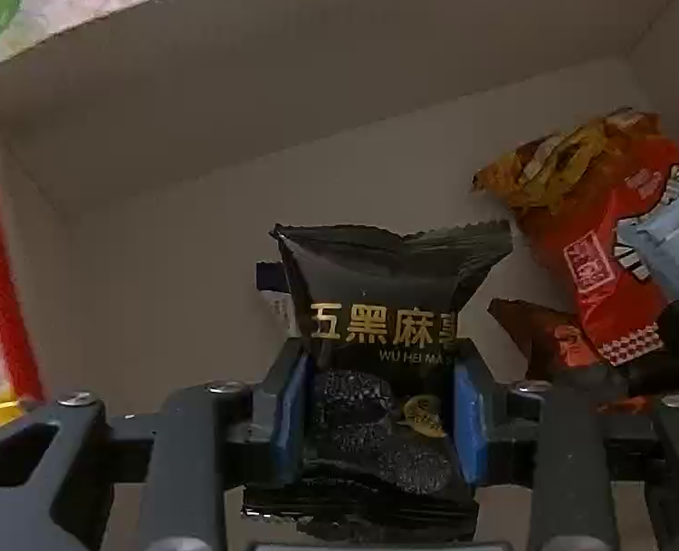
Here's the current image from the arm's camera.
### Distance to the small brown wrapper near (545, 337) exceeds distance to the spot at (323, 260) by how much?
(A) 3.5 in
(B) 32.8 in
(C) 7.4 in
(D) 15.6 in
(A)

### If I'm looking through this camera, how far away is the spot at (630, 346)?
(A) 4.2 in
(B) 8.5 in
(B)

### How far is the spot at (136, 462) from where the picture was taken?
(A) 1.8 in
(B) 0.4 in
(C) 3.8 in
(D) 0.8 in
(C)

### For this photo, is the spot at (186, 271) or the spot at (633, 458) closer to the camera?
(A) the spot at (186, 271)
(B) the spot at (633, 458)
(B)

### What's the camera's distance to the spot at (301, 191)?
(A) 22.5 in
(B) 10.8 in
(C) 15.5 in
(B)

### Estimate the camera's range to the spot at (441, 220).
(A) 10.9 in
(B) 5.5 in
(A)

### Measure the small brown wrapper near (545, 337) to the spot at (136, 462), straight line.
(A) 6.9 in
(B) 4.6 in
(A)

